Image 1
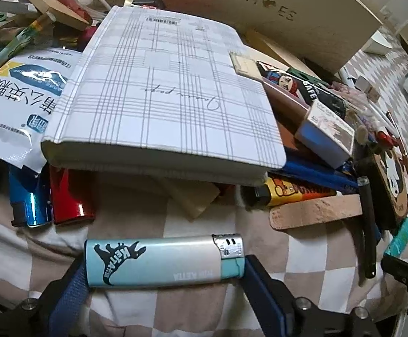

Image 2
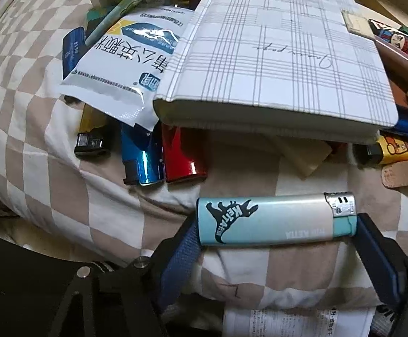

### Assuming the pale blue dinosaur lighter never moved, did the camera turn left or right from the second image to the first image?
right

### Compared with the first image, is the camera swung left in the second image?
yes

